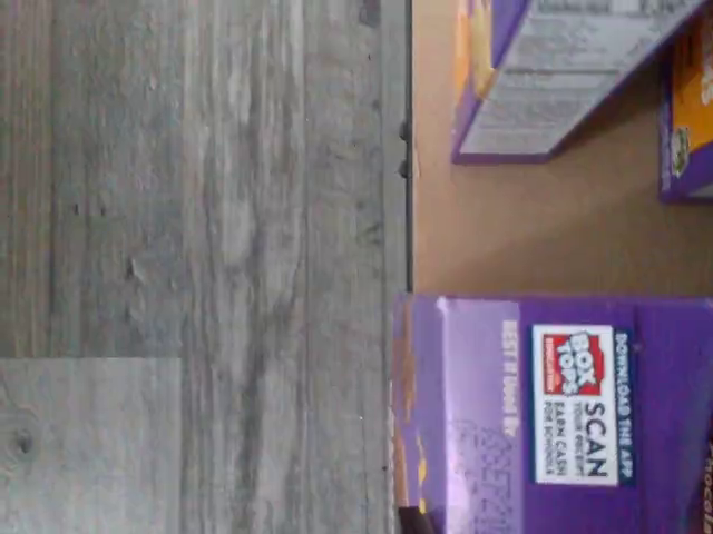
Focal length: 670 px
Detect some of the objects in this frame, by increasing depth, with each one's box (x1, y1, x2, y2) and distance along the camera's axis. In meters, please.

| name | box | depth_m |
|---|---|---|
| purple cardboard box | [451, 0, 704, 164] | 0.212 |
| purple cardboard box | [660, 3, 713, 202] | 0.305 |

